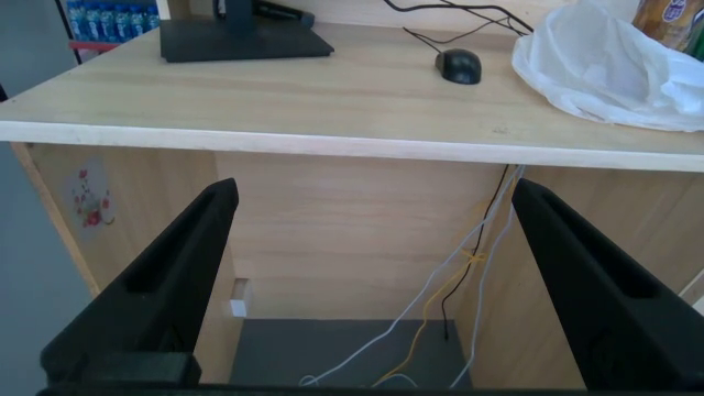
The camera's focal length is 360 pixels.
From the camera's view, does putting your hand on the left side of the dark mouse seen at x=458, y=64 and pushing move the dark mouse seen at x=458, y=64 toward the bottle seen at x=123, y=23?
No
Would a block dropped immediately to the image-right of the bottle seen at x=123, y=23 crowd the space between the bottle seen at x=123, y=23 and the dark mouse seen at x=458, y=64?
Yes
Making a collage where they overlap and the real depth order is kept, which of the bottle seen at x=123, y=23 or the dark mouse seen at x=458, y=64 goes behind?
The bottle
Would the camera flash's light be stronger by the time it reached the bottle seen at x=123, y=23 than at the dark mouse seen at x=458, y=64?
No
